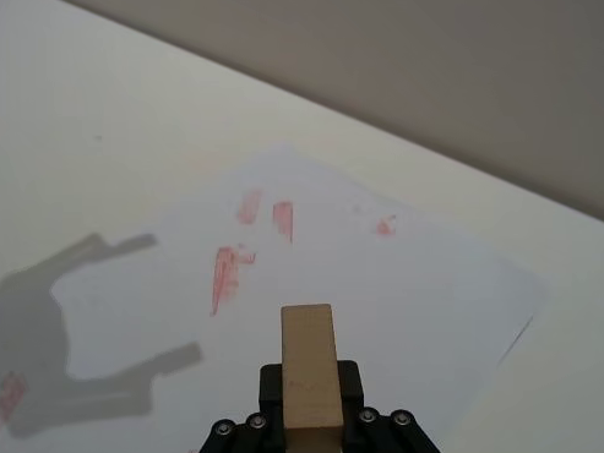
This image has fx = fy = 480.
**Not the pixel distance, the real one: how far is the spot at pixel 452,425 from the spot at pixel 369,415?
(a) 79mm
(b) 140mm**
a

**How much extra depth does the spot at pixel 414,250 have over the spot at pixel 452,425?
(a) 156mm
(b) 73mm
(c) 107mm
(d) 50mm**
b

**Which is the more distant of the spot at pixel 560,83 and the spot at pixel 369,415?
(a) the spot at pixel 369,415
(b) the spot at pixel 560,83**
b

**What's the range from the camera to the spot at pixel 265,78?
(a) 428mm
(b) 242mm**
a

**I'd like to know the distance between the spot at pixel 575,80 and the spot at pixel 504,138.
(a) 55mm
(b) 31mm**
a

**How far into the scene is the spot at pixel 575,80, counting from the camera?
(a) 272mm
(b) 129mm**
a

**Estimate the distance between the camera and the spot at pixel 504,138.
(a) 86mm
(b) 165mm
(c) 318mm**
c

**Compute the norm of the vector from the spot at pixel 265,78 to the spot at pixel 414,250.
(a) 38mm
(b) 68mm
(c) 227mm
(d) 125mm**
c

